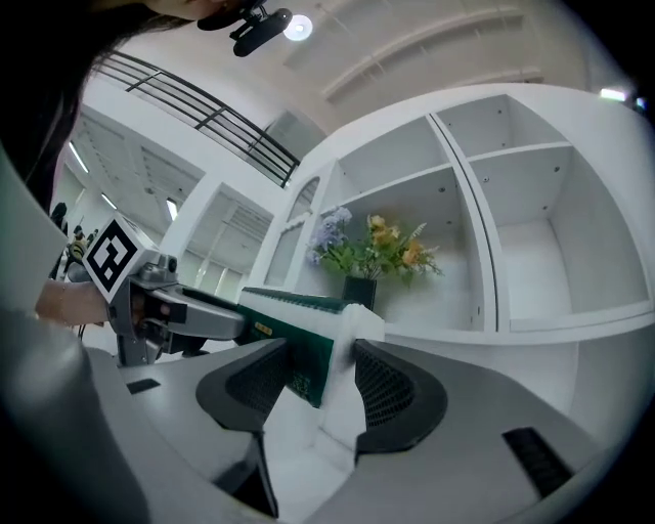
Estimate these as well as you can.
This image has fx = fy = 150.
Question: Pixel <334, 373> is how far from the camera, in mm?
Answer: Somewhere near 91 millimetres.

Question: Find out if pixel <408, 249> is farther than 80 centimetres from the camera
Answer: No.

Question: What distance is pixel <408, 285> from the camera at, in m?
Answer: Roughly 0.369 metres from the viewpoint.

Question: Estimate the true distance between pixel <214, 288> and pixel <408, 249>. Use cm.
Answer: Around 627.0 centimetres, point to point.

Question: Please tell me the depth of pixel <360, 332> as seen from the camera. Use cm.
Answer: I'd say 10.6 centimetres.

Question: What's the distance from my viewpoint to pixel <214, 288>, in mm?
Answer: It's about 4841 millimetres away.

